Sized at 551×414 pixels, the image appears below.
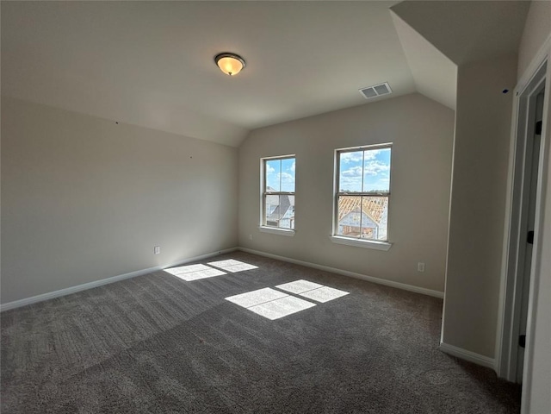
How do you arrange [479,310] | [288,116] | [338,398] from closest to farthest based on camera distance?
[338,398]
[479,310]
[288,116]

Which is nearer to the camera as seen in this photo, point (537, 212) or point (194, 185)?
point (537, 212)

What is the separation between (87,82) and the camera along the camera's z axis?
2.69m

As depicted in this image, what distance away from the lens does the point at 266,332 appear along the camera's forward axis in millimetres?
2191

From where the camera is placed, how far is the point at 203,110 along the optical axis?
3695 mm

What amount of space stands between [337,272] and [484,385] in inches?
87.2

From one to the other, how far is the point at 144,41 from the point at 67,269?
2950 millimetres

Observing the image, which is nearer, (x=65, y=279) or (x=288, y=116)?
(x=65, y=279)

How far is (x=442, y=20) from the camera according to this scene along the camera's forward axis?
1.59 m

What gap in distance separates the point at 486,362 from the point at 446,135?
93.4 inches

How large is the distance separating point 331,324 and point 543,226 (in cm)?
182

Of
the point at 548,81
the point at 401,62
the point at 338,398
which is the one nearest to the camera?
the point at 548,81

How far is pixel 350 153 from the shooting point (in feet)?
12.0

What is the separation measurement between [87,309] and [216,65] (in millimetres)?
3072

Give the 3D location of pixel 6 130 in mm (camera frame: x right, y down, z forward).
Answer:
(-3002, -850, 2533)

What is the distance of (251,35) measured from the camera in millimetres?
1947

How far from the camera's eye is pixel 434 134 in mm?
2887

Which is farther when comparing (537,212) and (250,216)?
(250,216)

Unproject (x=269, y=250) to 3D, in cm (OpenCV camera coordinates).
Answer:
(-13, 91, 473)

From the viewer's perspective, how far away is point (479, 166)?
1.76 m

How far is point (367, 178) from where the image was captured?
350 cm

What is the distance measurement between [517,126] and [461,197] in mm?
575

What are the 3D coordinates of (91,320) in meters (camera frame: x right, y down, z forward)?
(-1.92, 1.18, 2.37)
